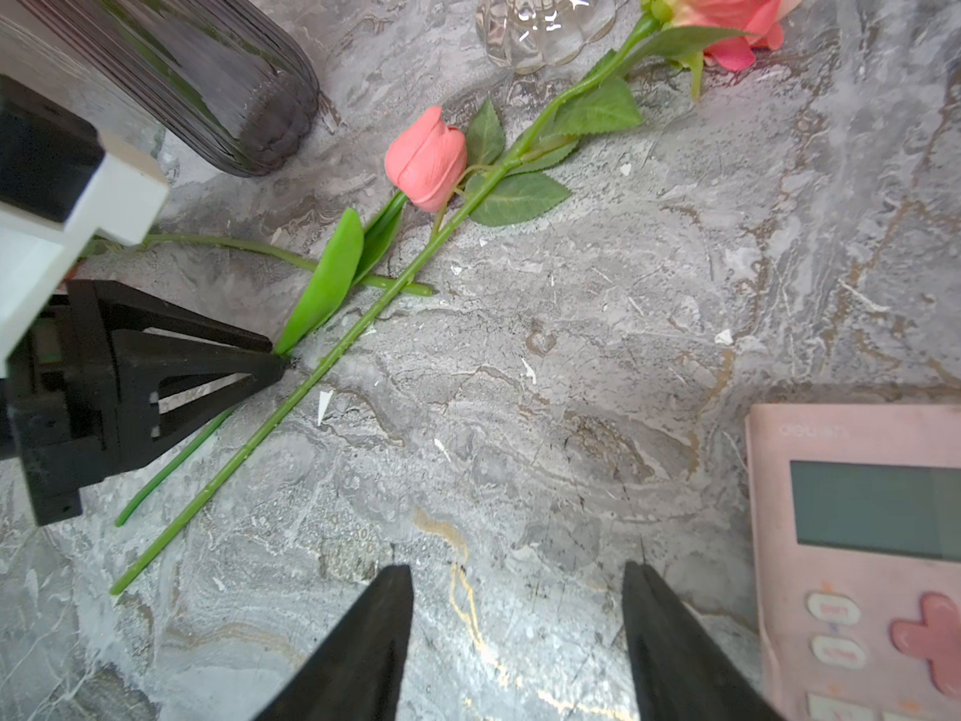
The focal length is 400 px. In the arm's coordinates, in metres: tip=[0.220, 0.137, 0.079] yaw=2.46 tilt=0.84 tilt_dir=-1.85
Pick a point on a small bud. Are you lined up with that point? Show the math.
Small bud: at (427, 158)
Going straight down, the gripper lands at: (597, 545)
Error right in the picture ≈ -0.071 m
Error up in the picture ≈ 0.168 m
Picture right, in the arm's axes = (cos(yaw), sin(yaw)) = (cos(2.46), sin(2.46)) = (-0.777, 0.630)
Picture up, in the arm's axes = (-sin(yaw), cos(yaw)) = (-0.630, -0.777)
Move = error right × picture right + error up × picture up = -0.071 × (-0.777, 0.630) + 0.168 × (-0.630, -0.777) = (-0.051, -0.175) m
Target = tip + move = (0.220, 0.137) + (-0.051, -0.175) = (0.169, -0.038) m
Distance to move = √((-0.051)² + (-0.175)²) = 0.182 m
Lined up (within 0.02 m)? 0.182 ≥ 0.02, so no
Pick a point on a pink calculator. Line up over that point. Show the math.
Pink calculator: at (934, 562)
Going straight down, the gripper lands at: (597, 545)
Error right in the picture ≈ 0.098 m
Error up in the picture ≈ 0.003 m
Picture right, in the arm's axes = (cos(yaw), sin(yaw)) = (cos(2.46), sin(2.46)) = (-0.777, 0.630)
Picture up, in the arm's axes = (-sin(yaw), cos(yaw)) = (-0.630, -0.777)
Move = error right × picture right + error up × picture up = 0.098 × (-0.777, 0.630) + 0.003 × (-0.630, -0.777) = (-0.078, 0.059) m
Target = tip + move = (0.220, 0.137) + (-0.078, 0.059) = (0.142, 0.196) m
Distance to move = √((-0.078)² + 0.059²) = 0.098 m
Already lined up (within 0.02 m)? 0.098 ≥ 0.02, so no
